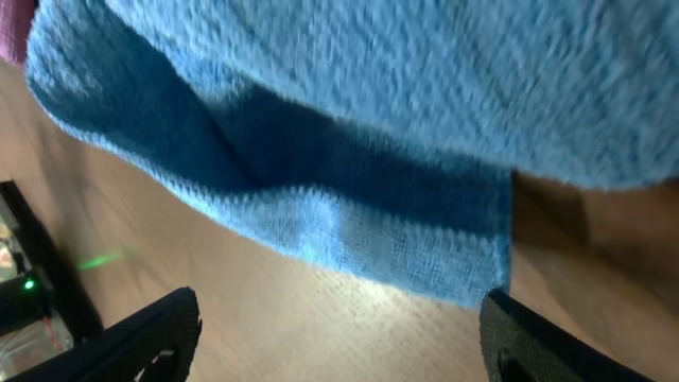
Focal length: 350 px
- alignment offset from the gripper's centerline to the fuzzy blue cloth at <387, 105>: 1.2 cm right / 5.6 cm up
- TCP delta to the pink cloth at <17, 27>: 28.0 cm left / 7.6 cm up / 25.7 cm forward
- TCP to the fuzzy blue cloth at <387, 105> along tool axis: 0.7 cm
